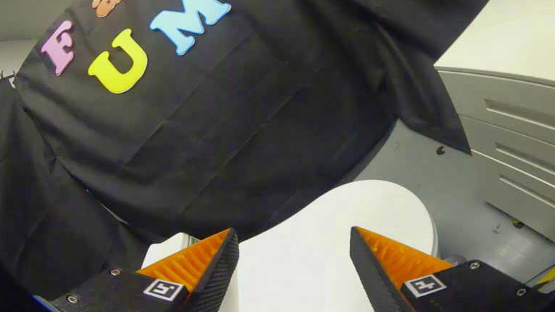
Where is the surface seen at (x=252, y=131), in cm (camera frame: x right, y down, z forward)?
(-12.0, -13.3, 110.4)

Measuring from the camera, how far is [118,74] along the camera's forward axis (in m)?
0.938

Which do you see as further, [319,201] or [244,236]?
[244,236]

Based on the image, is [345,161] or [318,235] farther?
[345,161]

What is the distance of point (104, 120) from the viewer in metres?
0.956

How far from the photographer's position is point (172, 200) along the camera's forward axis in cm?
109.2

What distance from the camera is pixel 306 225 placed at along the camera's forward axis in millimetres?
505

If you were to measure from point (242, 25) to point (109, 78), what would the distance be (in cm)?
76.1

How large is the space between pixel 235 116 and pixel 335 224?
790 mm

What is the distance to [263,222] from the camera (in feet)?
4.008

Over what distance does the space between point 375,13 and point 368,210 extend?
35.86 inches

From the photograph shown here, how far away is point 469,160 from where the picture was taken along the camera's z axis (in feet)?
2.228

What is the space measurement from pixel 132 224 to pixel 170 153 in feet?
1.607

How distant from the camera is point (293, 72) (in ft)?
3.497

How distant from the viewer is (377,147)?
1198 millimetres

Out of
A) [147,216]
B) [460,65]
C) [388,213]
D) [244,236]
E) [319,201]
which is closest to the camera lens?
[460,65]

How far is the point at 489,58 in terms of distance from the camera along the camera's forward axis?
0.213 m

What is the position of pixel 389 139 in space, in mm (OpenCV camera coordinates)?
(597, -95, 1164)

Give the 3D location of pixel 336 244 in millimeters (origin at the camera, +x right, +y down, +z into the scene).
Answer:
(108, 198, 414)

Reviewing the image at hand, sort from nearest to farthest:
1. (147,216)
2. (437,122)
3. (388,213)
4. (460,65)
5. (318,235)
(460,65) < (388,213) < (318,235) < (437,122) < (147,216)

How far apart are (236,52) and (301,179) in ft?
2.597

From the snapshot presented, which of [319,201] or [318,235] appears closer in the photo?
[318,235]

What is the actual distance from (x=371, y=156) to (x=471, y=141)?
31.81 inches
